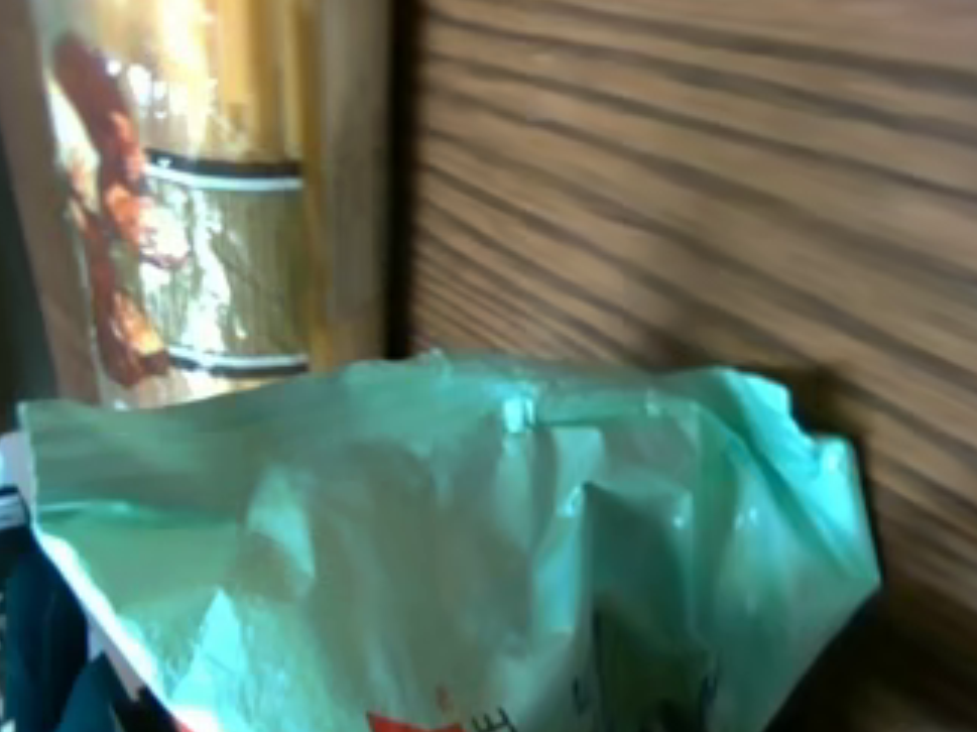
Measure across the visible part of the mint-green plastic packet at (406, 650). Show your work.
Real span ≈ 6.0 cm
Endpoints: (129, 659), (830, 638)
Span in pixels = √((830 - 129)² + (659 - 638)²) = 701 px
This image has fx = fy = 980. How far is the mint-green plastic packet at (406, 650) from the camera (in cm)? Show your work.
Distance = focal length · real span / span in pixels = 980 · 6.0 / 701 = 8.4 cm
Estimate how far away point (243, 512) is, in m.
0.080
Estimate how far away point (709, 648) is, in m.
0.090
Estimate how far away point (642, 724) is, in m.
0.085
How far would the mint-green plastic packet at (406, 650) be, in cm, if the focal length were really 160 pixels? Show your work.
Distance = focal length · real span / span in pixels = 160 · 6.0 / 701 = 1.4 cm
